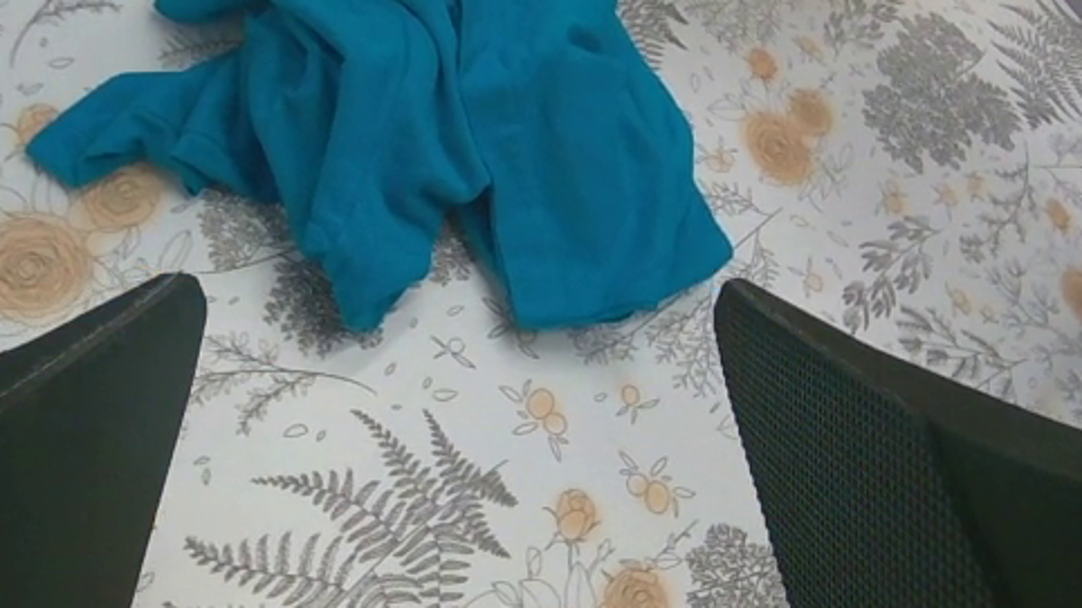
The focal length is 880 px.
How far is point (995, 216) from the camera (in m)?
0.518
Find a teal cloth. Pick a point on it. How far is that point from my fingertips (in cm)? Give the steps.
Where the fingertips would meet: at (452, 294), depth ≈ 14.9 cm
Teal cloth: at (436, 66), depth ≈ 33.1 cm
Forward = object depth - fingertip depth = 33.1 - 14.9 = 18.2 cm
Right of the fingertips ≈ -0.8 cm
Down from the fingertips ≈ -6.4 cm
Straight-line distance = √(forward² + right² + down²) = √(18.2² + (-0.8)² + (-6.4)²) = 19.3 cm
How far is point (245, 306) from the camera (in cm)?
32.8
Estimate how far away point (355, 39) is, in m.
0.308
